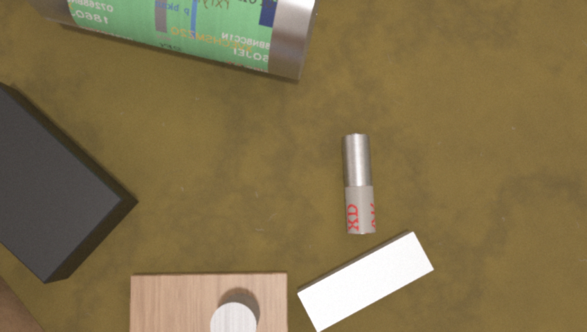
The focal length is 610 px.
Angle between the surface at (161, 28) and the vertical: 27°
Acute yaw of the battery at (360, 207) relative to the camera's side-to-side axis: 87°
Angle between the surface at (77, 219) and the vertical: 90°
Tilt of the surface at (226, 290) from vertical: 90°
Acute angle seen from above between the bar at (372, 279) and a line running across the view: 28°
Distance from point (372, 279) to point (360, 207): 3.6 cm
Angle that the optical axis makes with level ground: 84°
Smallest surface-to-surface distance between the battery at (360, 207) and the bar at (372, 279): 0.8 cm
